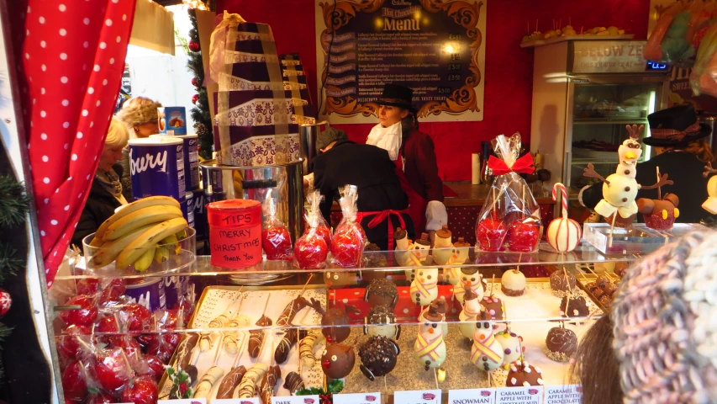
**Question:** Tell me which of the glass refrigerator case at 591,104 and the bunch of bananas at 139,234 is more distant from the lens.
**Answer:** The glass refrigerator case

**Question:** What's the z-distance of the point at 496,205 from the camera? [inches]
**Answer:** 66.6 in

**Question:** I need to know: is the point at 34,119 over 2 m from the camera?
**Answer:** No

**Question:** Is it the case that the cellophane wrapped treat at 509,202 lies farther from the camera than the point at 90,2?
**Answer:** Yes

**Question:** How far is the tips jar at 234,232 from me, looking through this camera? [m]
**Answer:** 1.549 m

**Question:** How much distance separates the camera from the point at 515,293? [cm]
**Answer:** 179.2 cm

